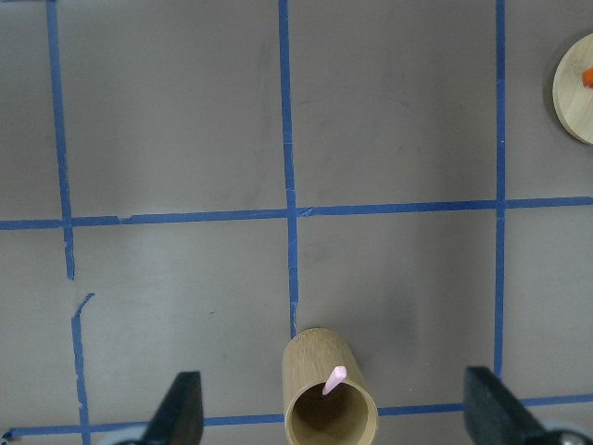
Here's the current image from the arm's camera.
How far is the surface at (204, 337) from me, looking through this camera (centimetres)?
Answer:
48.9 cm.
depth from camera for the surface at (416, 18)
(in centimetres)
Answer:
46.1 cm.
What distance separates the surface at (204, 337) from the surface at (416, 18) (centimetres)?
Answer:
42.5 cm.
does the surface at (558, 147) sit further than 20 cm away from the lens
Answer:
Yes.
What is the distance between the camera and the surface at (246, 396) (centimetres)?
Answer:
49.8 cm.
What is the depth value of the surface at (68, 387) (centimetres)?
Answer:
48.8 cm.
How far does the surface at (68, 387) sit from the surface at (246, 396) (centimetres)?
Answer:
20.4 cm.
